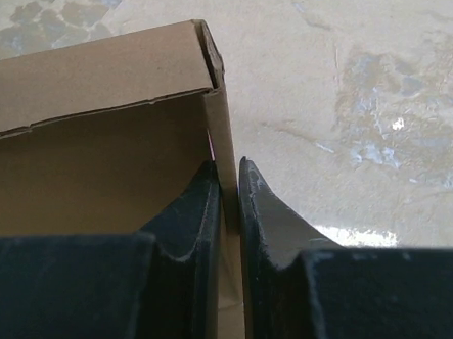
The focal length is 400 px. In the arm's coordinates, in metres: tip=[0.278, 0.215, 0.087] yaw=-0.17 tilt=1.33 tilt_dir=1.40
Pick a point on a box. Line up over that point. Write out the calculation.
Box: at (13, 126)
Going straight down, the gripper lands at: (230, 169)
Offset right in the image ≈ -0.049 m
Offset up in the image ≈ -0.010 m, after correcting for the viewing angle (in raw pixels, the point is above the landing spot)
Image right, in the arm's axes = (cos(yaw), sin(yaw)) = (cos(-0.17), sin(-0.17)) = (0.986, -0.169)
Image up, in the arm's axes = (-sin(yaw), cos(yaw)) = (0.169, 0.986)
Move = offset right × image right + offset up × image up = -0.049 × (0.986, -0.169) + (-0.010) × (0.169, 0.986) = (-0.050, -0.002) m
Target = tip + move = (0.278, 0.215) + (-0.050, -0.002) = (0.228, 0.213) m
Length of the move = √((-0.050)² + (-0.002)²) = 0.050 m
Lined up before moving (within 0.02 m)? 0.050 ≥ 0.02, so no
